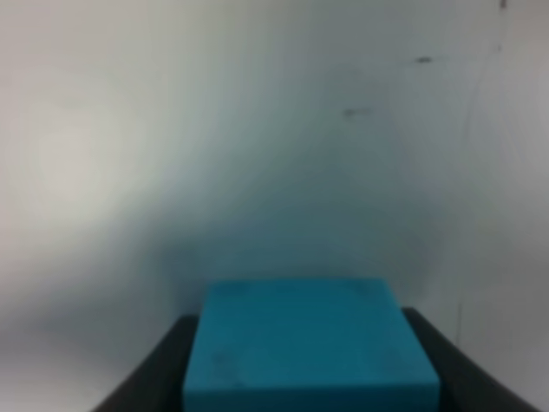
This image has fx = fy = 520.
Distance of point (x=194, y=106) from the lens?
Somewhere near 104 mm.
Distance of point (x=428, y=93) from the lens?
Somewhere near 109 mm.
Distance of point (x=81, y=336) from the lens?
Somewhere near 106 mm.
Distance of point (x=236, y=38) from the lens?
Somewhere near 101 mm.
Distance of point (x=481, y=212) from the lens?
Somewhere near 118 mm.
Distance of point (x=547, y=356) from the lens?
Somewhere near 92 mm.
